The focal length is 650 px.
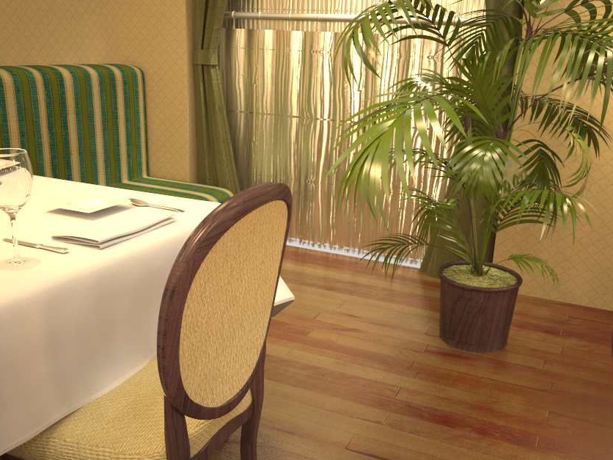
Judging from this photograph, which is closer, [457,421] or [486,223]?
[457,421]

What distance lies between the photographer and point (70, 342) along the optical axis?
1.28 m

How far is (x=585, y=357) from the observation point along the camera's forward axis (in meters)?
2.65

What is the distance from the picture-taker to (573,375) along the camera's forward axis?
2502 millimetres

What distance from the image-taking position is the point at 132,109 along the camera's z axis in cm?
391

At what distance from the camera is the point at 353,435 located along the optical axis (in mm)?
2078

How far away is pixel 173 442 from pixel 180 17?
3.08 metres

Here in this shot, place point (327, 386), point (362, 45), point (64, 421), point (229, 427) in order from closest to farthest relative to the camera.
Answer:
point (64, 421) < point (229, 427) < point (327, 386) < point (362, 45)

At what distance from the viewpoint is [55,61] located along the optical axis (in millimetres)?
3569

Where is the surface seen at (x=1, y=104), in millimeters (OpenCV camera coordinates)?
(-1422, -583, 3081)

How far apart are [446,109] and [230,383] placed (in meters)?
1.14

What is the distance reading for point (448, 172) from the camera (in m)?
2.41

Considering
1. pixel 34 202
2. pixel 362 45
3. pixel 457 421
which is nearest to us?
pixel 34 202

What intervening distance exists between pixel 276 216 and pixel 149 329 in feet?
1.46

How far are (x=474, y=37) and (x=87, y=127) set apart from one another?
2097mm

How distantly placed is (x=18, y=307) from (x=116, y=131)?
2788 mm

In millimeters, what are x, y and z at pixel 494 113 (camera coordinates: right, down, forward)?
(708, -439, 2440)

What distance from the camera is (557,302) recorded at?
3.22m

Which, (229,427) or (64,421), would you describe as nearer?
(64,421)

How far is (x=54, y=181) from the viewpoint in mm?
2055

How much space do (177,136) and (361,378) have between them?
2162 mm

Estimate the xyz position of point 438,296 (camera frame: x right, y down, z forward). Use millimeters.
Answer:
(663, 336, 3252)

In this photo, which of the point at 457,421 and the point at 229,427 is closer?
the point at 229,427
